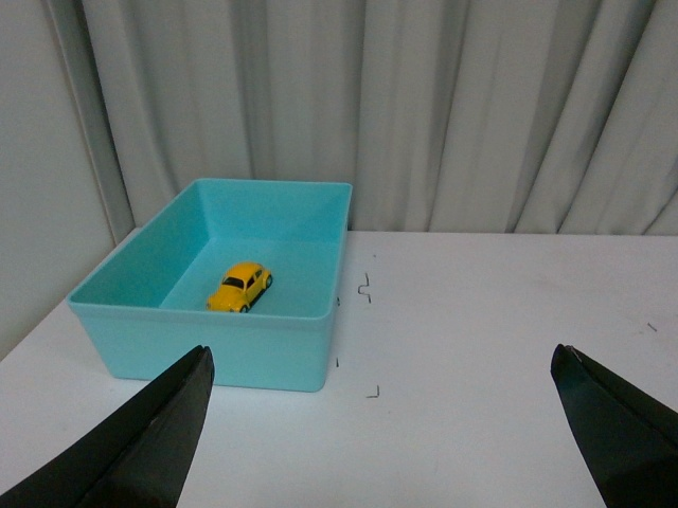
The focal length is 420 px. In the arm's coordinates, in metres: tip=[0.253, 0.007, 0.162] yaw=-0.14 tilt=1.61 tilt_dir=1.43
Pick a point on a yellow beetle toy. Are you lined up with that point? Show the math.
Yellow beetle toy: at (242, 287)
Going straight down, the gripper lands: below the image
Gap right in the image ~ -0.114 m
Gap up in the image ~ 0.342 m
Image right, in the arm's axes = (cos(yaw), sin(yaw)) = (cos(-0.14), sin(-0.14)) = (0.990, -0.140)
Image up, in the arm's axes = (-sin(yaw), cos(yaw)) = (0.140, 0.990)
Move = gap right * image right + gap up * image up = -0.114 * (0.990, -0.140) + 0.342 * (0.140, 0.990) = (-0.065, 0.355) m
New position = tip + move = (0.253, 0.007) + (-0.065, 0.355) = (0.188, 0.362) m
Length of the move = sqrt((-0.065)**2 + 0.355**2) = 0.361 m
Lined up (within 0.02 m)? 0.361 >= 0.02, so no
